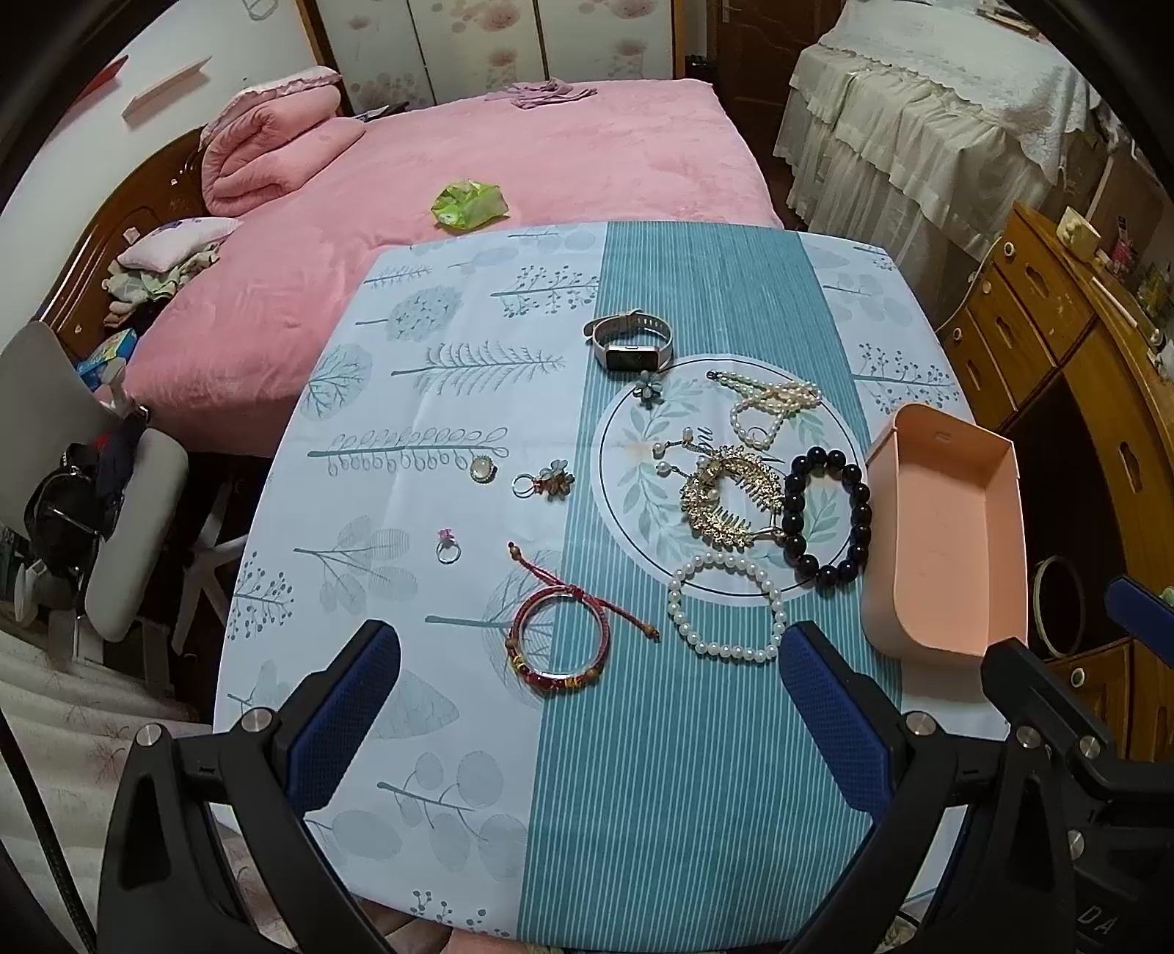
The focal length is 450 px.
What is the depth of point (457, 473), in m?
0.322
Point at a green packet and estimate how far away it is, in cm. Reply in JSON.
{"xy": [467, 203], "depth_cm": 65.9}
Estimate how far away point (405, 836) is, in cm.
21.0
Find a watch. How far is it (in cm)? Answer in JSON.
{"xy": [633, 359], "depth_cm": 33.6}
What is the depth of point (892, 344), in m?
0.344
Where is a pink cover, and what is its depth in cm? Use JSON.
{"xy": [221, 365], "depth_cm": 67.0}
